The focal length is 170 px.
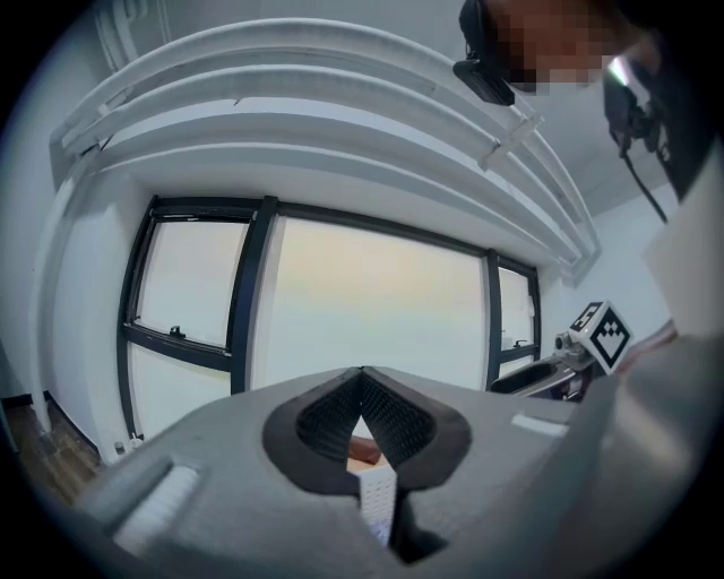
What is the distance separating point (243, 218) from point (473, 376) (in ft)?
6.142

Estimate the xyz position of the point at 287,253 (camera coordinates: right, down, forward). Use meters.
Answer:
(-0.418, -0.189, 0.909)

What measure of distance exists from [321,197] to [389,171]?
37.9cm

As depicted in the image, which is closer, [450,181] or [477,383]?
[450,181]

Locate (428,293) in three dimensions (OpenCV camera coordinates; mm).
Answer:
(439, 41, 1092)

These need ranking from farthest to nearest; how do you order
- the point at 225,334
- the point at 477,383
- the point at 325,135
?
the point at 477,383 → the point at 225,334 → the point at 325,135

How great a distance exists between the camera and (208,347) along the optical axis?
0.667 meters

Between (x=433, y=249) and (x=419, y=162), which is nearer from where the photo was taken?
(x=419, y=162)

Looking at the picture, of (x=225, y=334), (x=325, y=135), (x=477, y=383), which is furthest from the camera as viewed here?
(x=477, y=383)

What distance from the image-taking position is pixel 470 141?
1.921ft

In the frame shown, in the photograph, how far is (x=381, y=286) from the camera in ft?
3.331

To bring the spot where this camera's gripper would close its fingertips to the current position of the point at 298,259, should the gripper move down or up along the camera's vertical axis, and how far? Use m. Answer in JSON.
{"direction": "up", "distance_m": 0.210}

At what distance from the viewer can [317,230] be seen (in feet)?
3.201

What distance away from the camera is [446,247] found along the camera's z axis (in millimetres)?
1183

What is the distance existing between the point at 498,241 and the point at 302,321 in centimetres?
148.0

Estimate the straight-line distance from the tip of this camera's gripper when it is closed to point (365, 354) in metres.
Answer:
0.876

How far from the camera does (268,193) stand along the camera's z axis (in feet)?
2.633

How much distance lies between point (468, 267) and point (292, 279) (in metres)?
1.289

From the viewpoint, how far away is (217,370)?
25.50 inches

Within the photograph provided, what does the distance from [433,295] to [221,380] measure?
1.358m

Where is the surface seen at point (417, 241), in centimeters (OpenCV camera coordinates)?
(38.8, -32.0, 113.5)

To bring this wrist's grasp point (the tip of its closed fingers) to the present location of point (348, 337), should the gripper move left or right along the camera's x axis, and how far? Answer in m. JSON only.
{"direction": "left", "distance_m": 0.080}

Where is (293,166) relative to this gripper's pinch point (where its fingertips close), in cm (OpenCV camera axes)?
(-30.9, -58.4, 51.9)

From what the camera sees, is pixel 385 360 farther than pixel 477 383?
No

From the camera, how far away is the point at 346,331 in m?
0.920

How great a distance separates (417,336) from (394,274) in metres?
0.420

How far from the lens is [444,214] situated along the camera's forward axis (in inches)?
35.38
